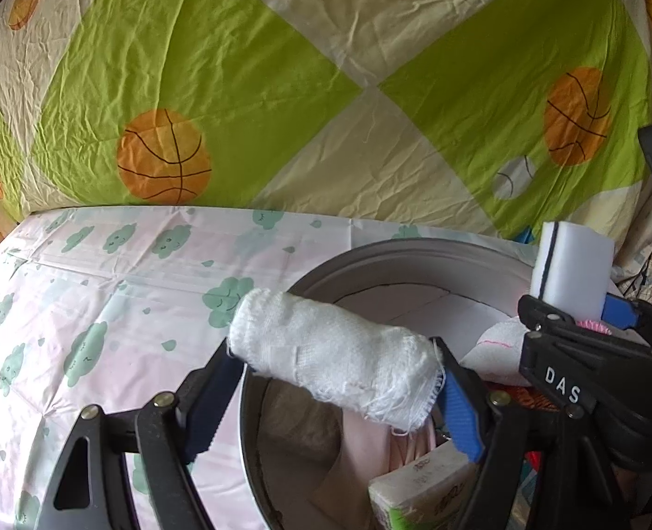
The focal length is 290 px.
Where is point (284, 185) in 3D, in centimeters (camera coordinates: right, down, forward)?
(-5.3, -10.0, 34.8)

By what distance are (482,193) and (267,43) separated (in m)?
0.32

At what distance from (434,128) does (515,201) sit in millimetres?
158

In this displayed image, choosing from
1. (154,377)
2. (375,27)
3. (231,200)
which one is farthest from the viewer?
(231,200)

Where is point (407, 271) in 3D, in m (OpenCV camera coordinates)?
(0.068, 0.006, 0.229)

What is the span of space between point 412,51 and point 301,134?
15.3 cm

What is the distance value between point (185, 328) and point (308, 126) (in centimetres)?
23.9

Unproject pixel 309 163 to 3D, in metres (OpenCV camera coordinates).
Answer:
(-0.020, -0.121, 0.324)

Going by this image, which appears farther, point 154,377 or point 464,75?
point 464,75

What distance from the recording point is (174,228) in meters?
0.33

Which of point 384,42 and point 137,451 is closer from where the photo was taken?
point 137,451

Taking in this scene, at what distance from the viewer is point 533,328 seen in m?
0.13

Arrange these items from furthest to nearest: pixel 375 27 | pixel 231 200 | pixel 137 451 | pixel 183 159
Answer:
pixel 231 200 → pixel 183 159 → pixel 375 27 → pixel 137 451

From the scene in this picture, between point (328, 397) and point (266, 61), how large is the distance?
0.951 ft

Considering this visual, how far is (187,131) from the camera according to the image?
27.5 centimetres

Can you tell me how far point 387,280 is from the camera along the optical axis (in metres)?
0.23

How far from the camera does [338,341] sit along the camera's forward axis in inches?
3.68

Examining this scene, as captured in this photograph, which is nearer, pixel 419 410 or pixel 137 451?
pixel 137 451

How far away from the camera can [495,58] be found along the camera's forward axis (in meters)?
0.21

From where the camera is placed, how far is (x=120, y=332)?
20.2 cm

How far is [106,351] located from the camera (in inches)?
7.23

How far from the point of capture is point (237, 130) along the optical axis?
282 mm

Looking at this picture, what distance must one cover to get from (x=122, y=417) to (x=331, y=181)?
0.33 meters
